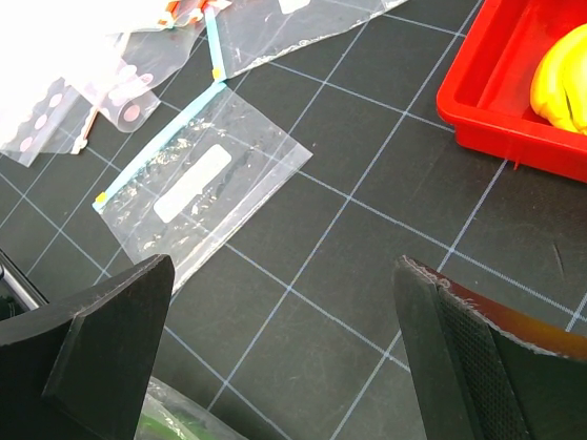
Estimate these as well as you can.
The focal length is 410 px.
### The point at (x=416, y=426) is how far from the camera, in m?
0.328 m.

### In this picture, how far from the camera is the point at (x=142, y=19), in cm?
60.8 cm.

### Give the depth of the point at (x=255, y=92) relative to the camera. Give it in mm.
500 mm.

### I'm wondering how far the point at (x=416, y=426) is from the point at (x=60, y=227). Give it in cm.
47.6 cm.

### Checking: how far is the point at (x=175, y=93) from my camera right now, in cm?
54.4 cm.

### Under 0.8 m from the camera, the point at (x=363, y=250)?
Yes.

